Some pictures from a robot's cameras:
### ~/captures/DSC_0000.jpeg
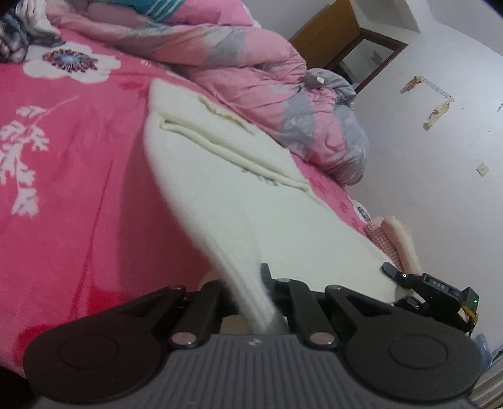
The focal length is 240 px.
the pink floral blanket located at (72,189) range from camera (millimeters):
164
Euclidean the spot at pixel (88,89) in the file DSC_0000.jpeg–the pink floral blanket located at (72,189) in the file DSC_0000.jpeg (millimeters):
240
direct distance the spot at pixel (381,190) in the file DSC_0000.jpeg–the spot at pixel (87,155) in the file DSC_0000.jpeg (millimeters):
1892
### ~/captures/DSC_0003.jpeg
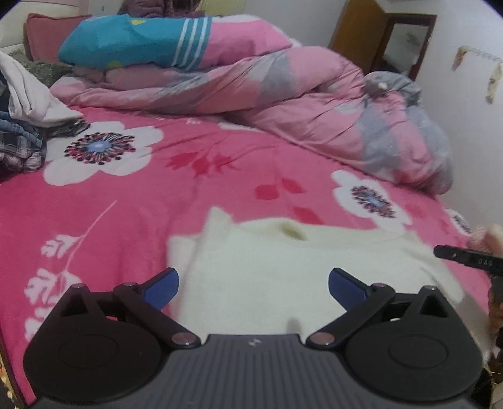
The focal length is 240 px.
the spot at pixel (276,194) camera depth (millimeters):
390
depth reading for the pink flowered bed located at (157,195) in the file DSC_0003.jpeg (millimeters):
294
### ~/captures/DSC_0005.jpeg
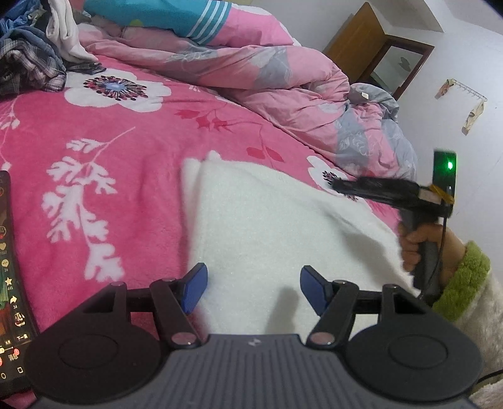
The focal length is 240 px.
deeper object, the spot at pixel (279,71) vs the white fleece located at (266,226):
spot at pixel (279,71)
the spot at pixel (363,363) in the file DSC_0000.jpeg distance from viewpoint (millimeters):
47
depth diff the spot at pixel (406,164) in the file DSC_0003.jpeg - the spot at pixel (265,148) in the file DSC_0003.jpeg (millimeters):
93
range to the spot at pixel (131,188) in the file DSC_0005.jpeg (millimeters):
193
